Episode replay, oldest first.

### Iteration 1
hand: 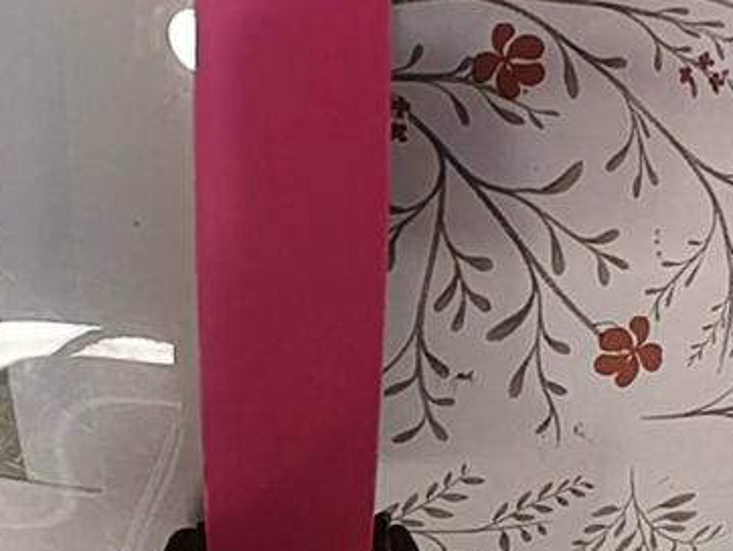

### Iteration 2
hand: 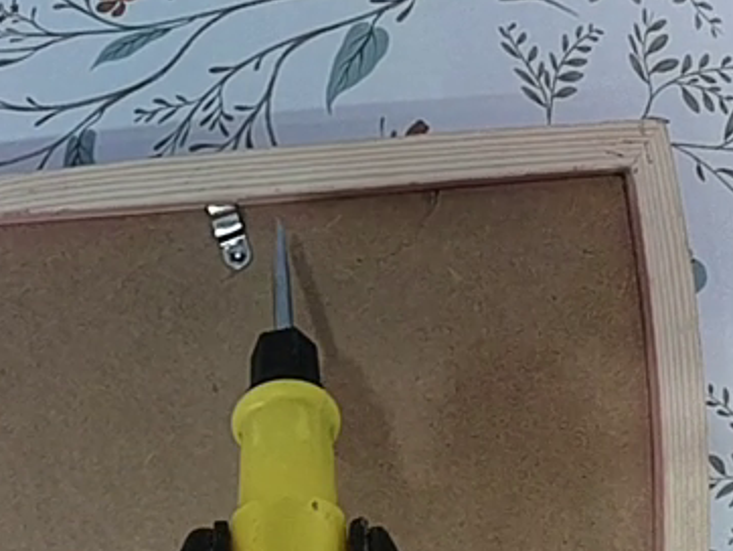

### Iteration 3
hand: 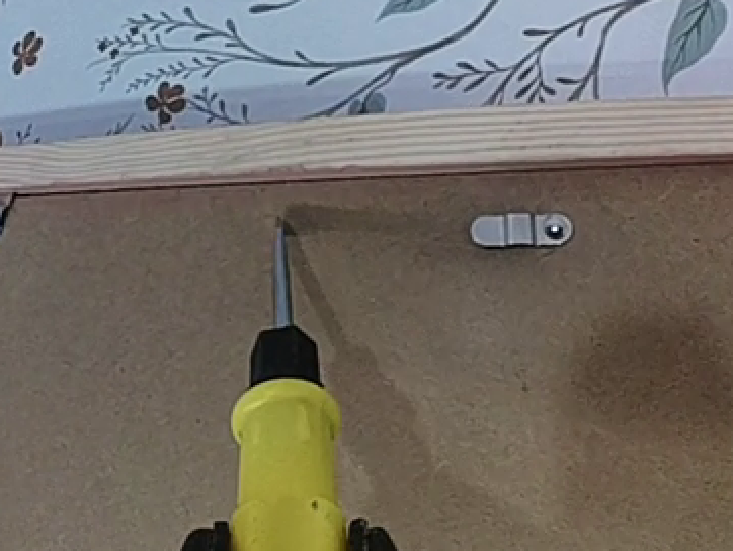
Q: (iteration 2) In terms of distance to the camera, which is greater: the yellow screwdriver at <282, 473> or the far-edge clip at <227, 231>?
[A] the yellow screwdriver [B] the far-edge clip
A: B
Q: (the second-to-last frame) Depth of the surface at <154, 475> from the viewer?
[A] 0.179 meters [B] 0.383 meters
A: A
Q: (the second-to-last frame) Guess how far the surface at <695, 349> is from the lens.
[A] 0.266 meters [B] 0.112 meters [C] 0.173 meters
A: C
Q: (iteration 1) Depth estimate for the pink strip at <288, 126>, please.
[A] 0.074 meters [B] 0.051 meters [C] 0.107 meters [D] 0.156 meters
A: A
